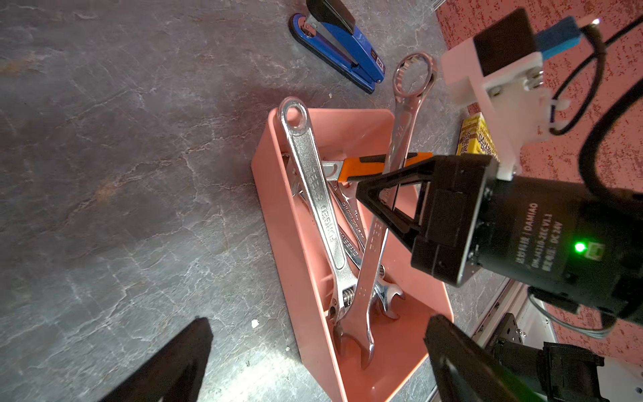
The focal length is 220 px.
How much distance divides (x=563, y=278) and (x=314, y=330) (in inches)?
6.02

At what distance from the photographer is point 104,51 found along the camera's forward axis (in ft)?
0.631

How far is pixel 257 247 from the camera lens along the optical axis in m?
0.230

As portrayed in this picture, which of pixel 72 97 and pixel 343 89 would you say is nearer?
pixel 72 97

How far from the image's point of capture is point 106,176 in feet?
0.584

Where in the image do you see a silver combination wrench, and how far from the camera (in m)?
[400, 139], 0.184 m

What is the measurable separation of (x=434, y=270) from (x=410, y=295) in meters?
0.178

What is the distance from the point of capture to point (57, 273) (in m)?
0.155

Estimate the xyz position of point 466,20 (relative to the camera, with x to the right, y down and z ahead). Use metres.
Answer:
(0.393, -0.446, 0.600)

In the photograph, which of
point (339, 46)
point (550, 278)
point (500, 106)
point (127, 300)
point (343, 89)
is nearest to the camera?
point (550, 278)

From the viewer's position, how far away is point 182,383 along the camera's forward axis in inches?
3.14

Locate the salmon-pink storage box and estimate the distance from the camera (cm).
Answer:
(289, 226), 17.8 cm

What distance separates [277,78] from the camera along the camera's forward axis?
0.929 feet

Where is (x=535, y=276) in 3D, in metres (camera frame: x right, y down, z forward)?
(0.108, 0.037, 0.113)

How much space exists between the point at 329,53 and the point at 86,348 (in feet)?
1.257

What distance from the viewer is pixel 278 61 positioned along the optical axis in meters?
0.289

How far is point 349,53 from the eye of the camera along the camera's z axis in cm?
32.2

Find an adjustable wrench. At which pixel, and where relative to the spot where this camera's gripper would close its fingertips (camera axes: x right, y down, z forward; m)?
(313, 195), offset (-0.005, -0.054, 0.103)

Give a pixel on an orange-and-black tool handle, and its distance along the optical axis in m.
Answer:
(369,163), 0.235 m

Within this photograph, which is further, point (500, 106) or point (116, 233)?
point (116, 233)

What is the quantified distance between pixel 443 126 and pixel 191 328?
555 mm
